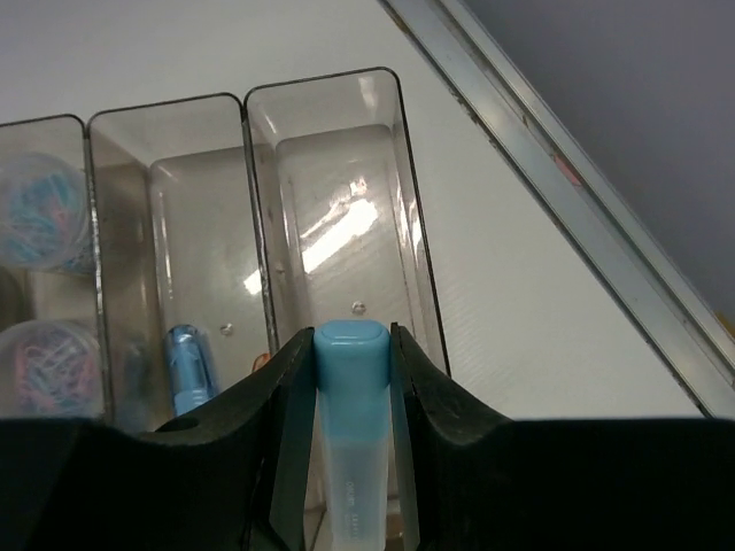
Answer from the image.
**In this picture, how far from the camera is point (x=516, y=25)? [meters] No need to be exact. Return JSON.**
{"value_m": 0.27}

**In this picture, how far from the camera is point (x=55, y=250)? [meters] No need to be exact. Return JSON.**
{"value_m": 0.22}

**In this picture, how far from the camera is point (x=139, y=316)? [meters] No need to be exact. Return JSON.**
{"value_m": 0.25}

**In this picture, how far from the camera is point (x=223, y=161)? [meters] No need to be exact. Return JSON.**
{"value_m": 0.28}

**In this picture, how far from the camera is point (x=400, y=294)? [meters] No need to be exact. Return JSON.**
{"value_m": 0.27}

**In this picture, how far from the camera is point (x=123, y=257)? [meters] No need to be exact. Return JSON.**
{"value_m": 0.24}

